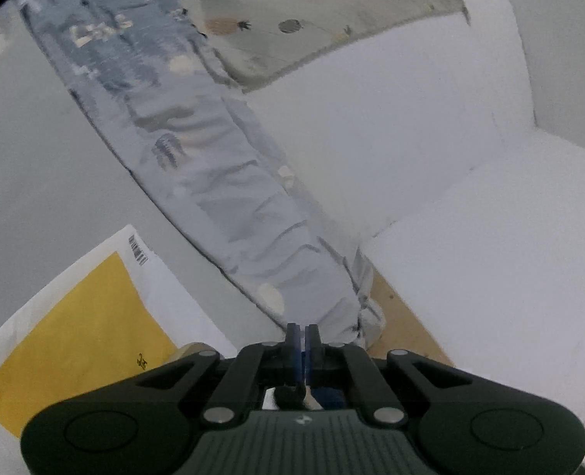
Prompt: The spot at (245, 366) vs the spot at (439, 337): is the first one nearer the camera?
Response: yes

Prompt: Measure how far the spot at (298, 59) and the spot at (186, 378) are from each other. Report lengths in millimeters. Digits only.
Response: 1314

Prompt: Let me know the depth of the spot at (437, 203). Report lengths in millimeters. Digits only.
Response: 1625

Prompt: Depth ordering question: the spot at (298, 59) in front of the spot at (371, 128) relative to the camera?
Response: yes

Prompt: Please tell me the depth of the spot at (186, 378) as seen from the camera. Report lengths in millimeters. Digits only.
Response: 74

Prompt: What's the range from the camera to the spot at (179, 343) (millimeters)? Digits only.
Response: 283

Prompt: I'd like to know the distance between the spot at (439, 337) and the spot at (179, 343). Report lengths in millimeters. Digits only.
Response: 1131

